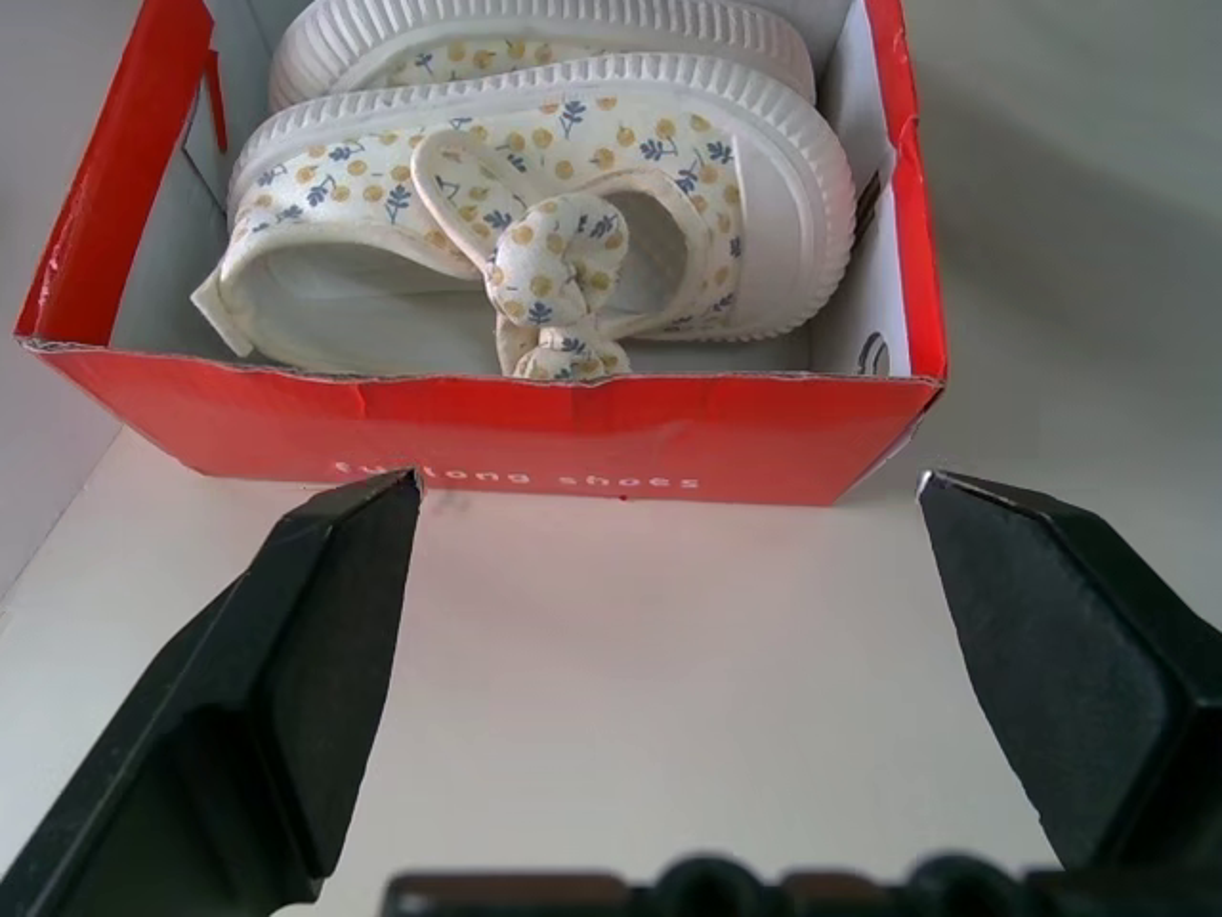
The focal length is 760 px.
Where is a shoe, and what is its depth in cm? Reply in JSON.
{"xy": [346, 46], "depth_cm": 20.6}
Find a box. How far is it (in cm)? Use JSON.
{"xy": [774, 421], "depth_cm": 16.5}
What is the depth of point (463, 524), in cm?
21.4
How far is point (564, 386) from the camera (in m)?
0.154
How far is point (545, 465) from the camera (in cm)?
19.7
